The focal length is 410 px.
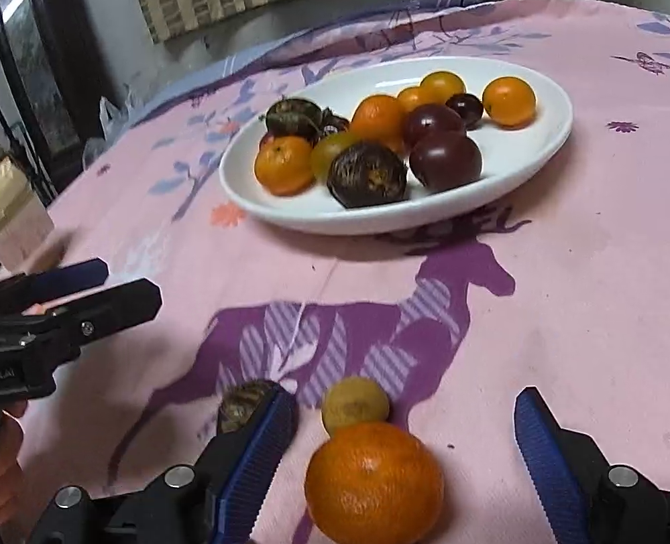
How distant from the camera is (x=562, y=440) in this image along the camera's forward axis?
3.10 inches

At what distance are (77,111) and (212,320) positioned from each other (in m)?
1.62

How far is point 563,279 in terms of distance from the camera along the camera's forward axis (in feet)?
0.55

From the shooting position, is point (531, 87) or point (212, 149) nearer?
point (531, 87)

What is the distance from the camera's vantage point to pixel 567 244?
182mm

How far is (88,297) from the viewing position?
14.7 centimetres

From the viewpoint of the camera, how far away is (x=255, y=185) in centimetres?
29.1

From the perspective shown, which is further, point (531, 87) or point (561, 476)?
point (531, 87)

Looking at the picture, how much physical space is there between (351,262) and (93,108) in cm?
165.8

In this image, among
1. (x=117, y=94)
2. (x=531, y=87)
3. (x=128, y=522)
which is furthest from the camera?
(x=117, y=94)

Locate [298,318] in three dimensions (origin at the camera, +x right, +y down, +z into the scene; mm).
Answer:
(-19, 23, 207)

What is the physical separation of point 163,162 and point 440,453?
1.421 ft

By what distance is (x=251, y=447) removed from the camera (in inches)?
3.49

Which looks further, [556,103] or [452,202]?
[556,103]

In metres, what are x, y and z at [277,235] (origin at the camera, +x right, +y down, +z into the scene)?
(-0.037, -0.023, 0.264)

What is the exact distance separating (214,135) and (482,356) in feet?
1.32

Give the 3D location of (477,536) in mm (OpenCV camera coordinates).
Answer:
(44, 87, 109)

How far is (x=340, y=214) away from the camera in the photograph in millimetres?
197

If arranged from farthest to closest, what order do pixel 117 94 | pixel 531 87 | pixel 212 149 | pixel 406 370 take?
pixel 117 94, pixel 212 149, pixel 531 87, pixel 406 370

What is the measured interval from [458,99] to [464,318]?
18.1 cm

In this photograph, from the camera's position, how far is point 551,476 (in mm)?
76

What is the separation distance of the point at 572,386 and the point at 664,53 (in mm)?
471

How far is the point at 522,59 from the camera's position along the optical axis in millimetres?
373
